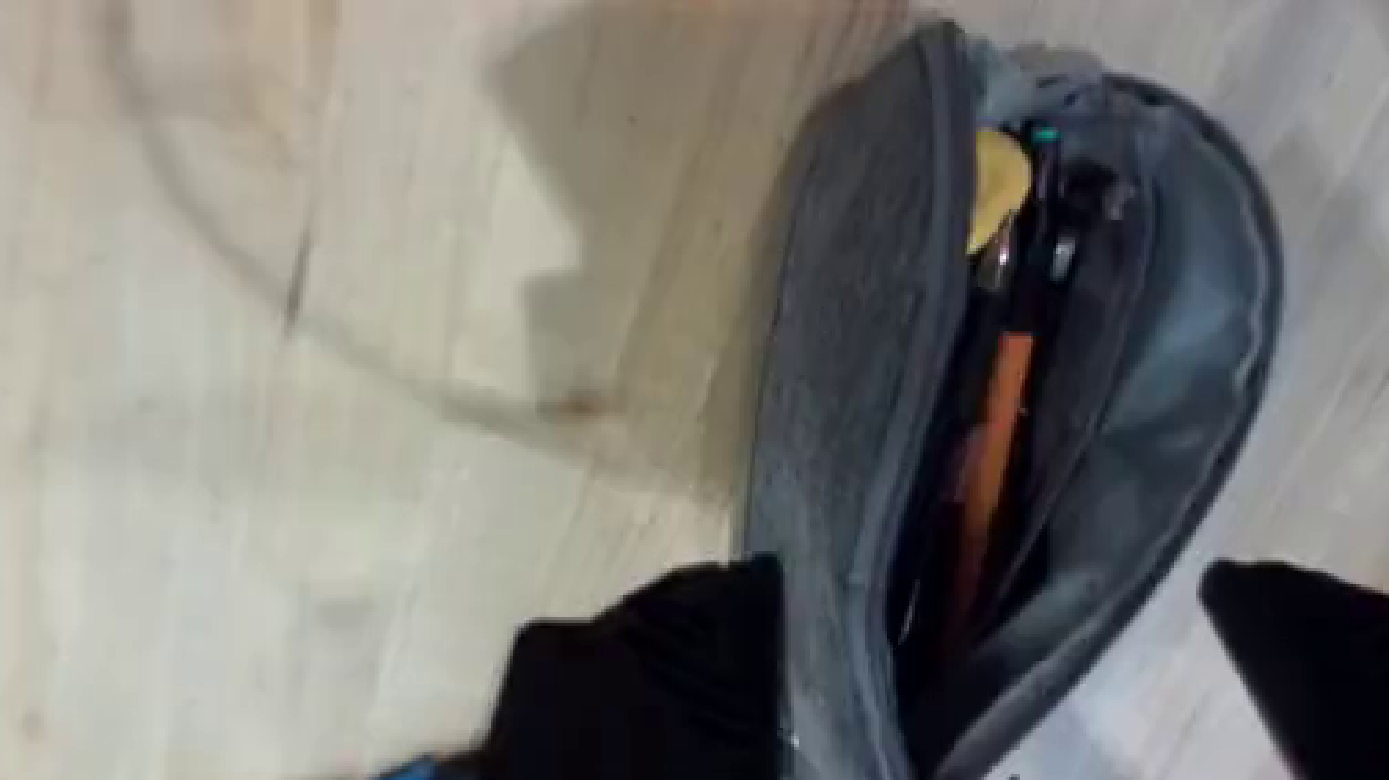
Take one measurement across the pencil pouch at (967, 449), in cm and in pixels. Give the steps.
Actual size ≈ 12.3 cm
Edges: (759, 415), (1216, 491)
Size in the image = √((1216 - 759)² + (491 - 415)²) = 463 px
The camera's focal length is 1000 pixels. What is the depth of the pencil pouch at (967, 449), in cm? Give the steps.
Distance = focal length · actual size / size in the image = 1000 · 12.3 / 463 = 26.6 cm
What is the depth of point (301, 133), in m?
0.26
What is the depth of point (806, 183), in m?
0.27
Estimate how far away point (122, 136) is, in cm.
25.5
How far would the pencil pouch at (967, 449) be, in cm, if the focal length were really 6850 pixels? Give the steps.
Distance = focal length · actual size / size in the image = 6850 · 12.3 / 463 = 182.0 cm
